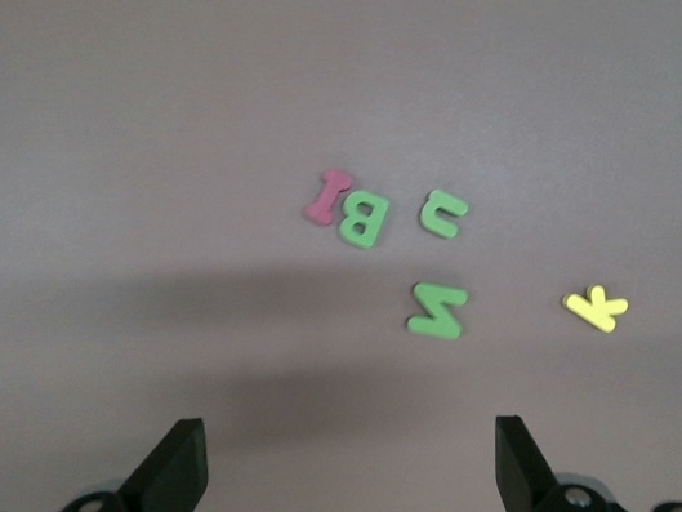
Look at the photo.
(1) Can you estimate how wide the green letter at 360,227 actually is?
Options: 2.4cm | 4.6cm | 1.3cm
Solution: 2.4cm
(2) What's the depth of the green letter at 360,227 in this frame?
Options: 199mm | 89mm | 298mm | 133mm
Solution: 298mm
